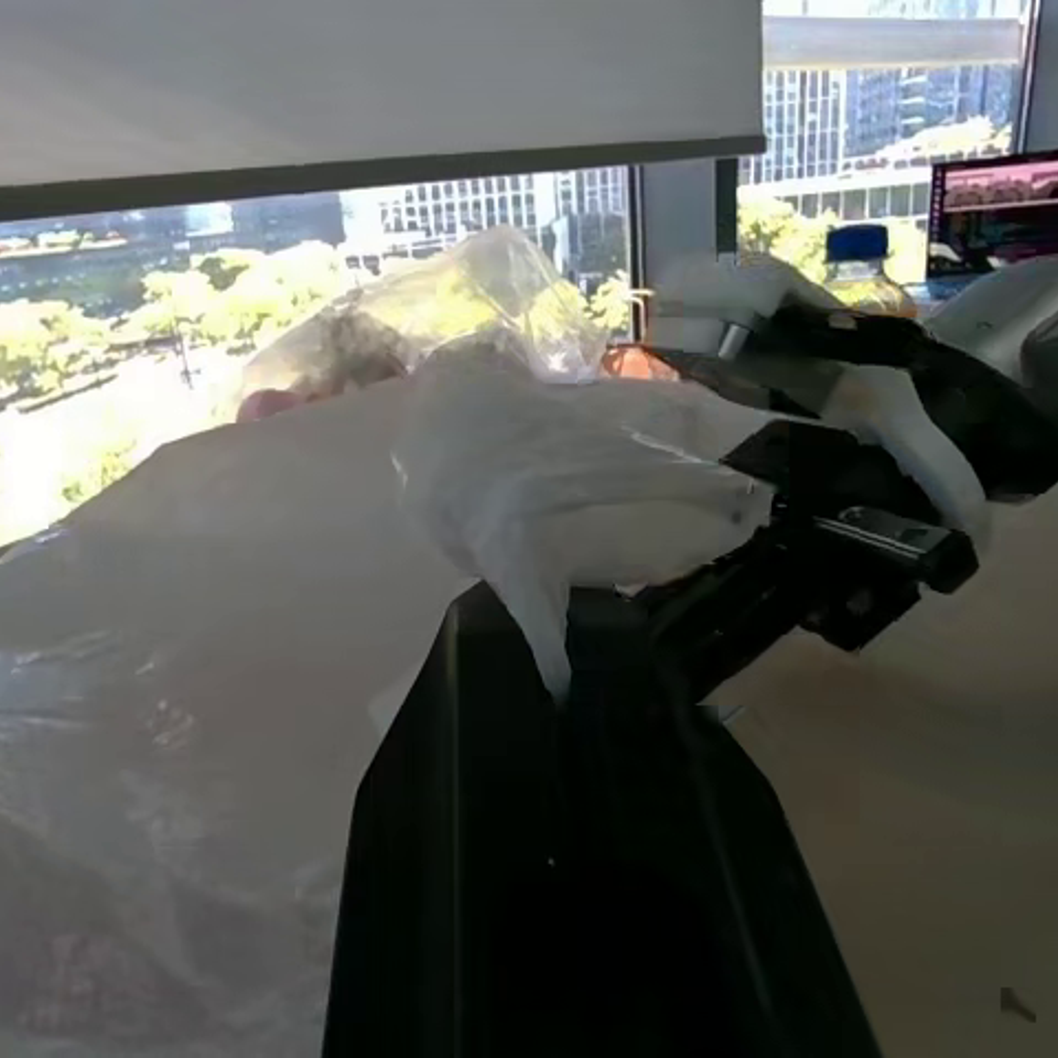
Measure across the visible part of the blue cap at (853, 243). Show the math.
Actual size ≈ 3.4 cm
Opposite edges: (827, 243), (887, 243)
Apparent size = 887 - 827 = 60 px
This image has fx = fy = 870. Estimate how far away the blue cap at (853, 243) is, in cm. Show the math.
Distance from the camera = focal length * actual size / apparent size = 870 * 3.4 / 60 = 49.3 cm
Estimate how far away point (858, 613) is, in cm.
21.5
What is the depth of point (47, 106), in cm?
68.5
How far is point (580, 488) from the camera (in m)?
0.096
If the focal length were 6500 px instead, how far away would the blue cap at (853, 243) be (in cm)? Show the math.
Distance from the camera = focal length * actual size / apparent size = 6500 * 3.4 / 60 = 368.3 cm
